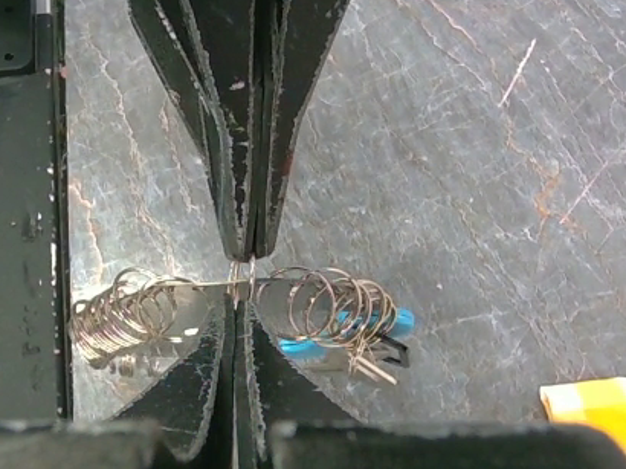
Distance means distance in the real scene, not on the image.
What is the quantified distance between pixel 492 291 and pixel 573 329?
51 mm

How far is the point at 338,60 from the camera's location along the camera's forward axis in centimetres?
41.7

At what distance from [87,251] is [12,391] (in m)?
0.089

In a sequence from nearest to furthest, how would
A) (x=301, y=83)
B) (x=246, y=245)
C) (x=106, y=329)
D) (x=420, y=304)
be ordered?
(x=301, y=83), (x=246, y=245), (x=106, y=329), (x=420, y=304)

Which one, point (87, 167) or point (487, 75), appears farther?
point (487, 75)

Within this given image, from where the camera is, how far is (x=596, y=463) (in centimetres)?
3.5

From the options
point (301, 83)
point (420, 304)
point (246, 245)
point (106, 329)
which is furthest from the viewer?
point (420, 304)

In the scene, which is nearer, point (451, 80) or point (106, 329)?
point (106, 329)

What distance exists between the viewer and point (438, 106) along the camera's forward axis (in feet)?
1.356

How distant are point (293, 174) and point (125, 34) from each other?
0.515 feet

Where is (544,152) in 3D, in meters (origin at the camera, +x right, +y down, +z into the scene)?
(0.151, -0.054, 0.411)

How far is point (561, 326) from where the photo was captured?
368mm

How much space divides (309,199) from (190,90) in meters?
0.222

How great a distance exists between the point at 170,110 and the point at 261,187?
0.266m

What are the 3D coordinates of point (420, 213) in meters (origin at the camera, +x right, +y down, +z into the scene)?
(0.066, -0.013, 0.383)

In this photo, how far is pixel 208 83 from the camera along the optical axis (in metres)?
0.122

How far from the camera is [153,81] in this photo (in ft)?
1.287

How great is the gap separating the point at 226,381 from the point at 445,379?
271 mm

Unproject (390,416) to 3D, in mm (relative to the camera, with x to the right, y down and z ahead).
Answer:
(42, 100, 335)

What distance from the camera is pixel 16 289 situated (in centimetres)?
32.9

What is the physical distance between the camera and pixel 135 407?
0.084 meters

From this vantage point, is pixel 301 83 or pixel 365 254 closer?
pixel 301 83

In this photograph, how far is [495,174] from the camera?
1.311 ft
